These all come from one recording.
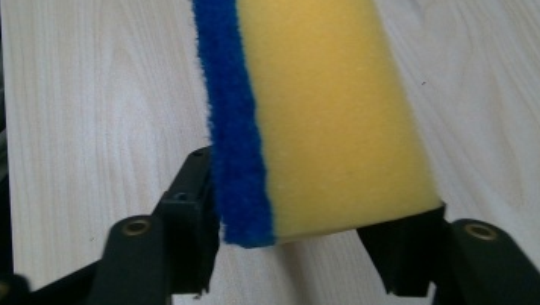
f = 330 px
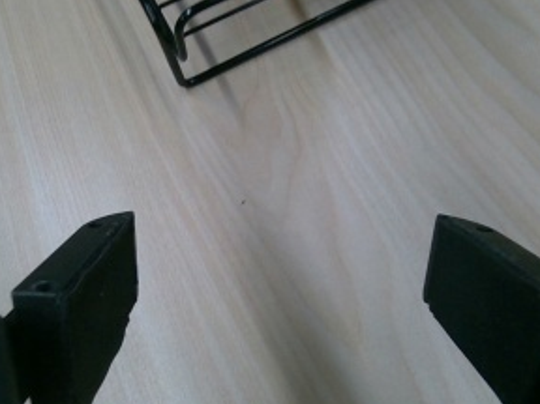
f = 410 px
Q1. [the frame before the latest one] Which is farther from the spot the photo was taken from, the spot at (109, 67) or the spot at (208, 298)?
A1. spot at (109, 67)

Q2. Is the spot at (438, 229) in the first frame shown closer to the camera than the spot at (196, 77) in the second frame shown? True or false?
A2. True

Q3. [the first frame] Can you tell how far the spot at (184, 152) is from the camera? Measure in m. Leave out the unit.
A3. 0.170

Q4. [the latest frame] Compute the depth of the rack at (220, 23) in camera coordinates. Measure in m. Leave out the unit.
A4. 0.203

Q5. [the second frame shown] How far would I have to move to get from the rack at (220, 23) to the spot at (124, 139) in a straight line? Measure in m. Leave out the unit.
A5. 0.076

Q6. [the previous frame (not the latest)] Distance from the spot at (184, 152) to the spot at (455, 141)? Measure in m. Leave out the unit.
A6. 0.137

